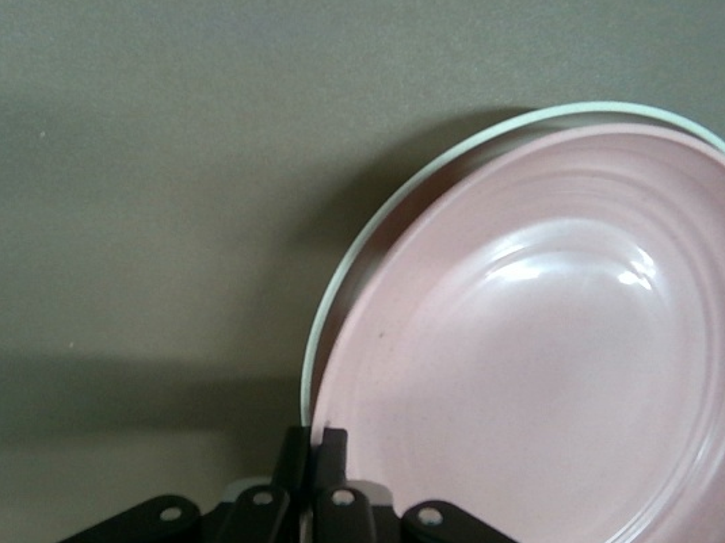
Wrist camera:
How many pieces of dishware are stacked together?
Two pieces of dishware are visible in the stack.
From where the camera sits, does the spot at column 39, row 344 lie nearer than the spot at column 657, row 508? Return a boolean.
True
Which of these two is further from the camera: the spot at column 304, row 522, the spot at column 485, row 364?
The spot at column 485, row 364
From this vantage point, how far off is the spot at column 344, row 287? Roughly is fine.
About 194 millimeters
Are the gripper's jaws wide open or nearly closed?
Nearly closed
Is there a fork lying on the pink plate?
No, there isn't
